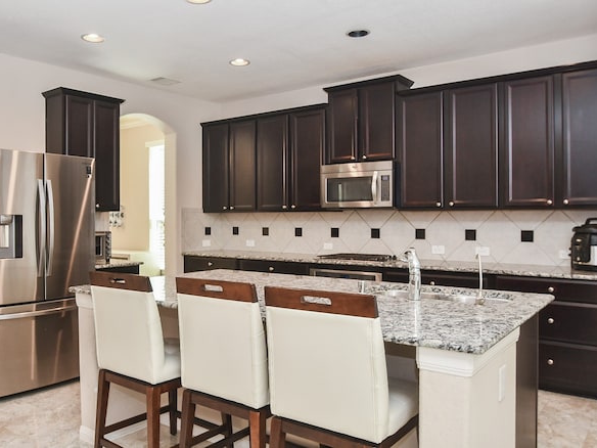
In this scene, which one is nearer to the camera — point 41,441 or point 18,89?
point 41,441

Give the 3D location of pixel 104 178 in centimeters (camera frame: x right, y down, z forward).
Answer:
(-177, -42, 474)

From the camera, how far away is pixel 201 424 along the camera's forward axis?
8.84ft

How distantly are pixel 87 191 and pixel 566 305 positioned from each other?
3.70m

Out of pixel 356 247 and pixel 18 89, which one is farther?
pixel 356 247

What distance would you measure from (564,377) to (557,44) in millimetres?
2579

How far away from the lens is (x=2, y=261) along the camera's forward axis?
11.9 ft

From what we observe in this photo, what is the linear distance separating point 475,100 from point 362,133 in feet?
3.39

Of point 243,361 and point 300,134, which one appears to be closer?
point 243,361

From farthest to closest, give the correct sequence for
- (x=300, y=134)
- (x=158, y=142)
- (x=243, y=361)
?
(x=158, y=142) > (x=300, y=134) > (x=243, y=361)

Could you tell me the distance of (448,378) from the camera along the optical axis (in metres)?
1.65

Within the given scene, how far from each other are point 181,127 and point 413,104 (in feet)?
8.92

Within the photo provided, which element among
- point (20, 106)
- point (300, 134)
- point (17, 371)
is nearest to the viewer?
point (17, 371)

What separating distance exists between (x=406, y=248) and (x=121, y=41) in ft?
10.0

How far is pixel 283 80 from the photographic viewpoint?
530 cm

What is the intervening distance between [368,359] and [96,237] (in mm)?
3731

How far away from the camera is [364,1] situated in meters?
3.34

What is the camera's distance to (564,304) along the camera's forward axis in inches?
145

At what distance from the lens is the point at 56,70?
4.70 m

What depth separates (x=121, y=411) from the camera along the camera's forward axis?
2939 mm

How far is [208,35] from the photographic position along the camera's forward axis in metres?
3.94

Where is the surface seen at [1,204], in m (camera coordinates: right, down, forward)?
(-2.08, -0.14, 3.62)

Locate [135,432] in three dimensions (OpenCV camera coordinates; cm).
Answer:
(-96, 122, 303)
